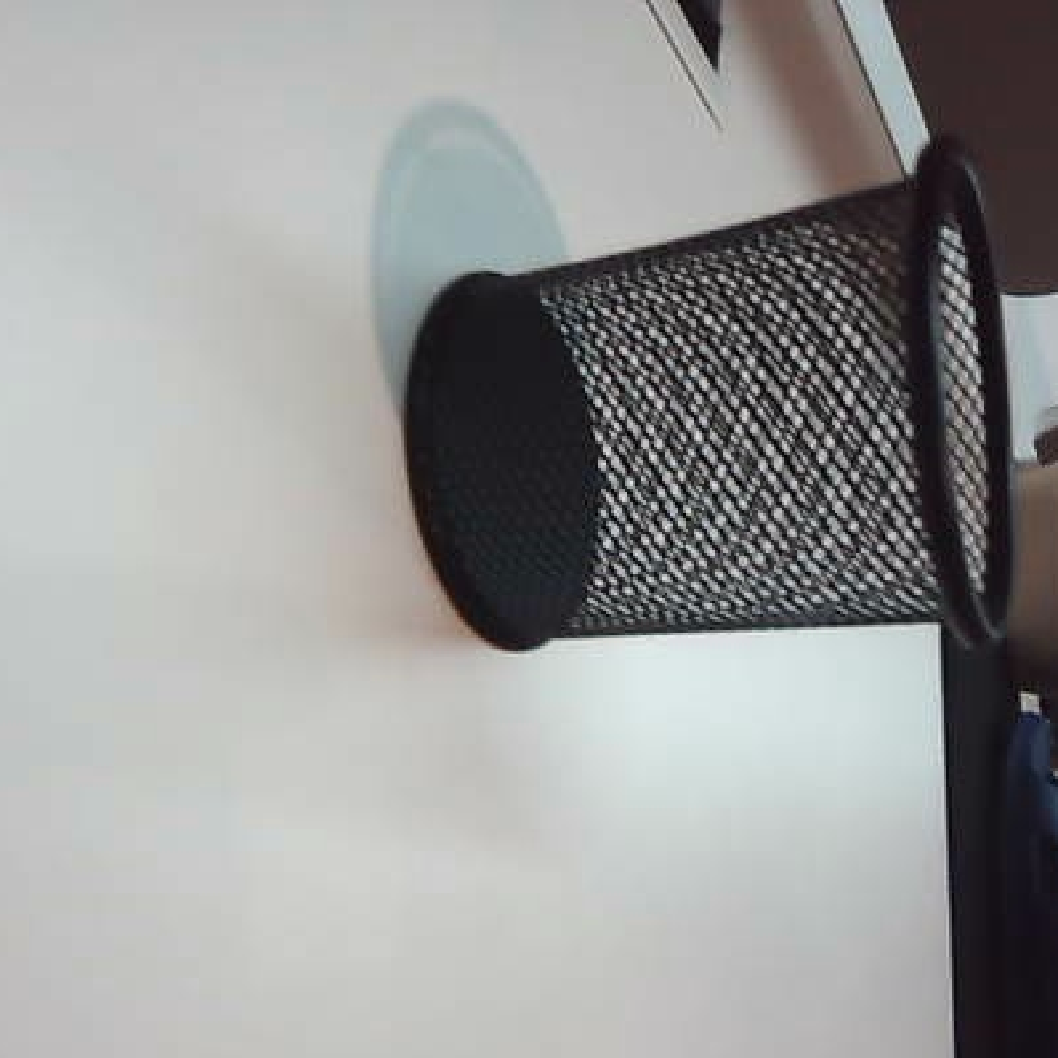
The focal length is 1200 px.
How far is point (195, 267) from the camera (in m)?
0.191
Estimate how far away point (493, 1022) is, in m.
0.256
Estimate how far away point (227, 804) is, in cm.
19.1
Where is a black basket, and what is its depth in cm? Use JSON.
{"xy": [740, 426], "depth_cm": 22.0}
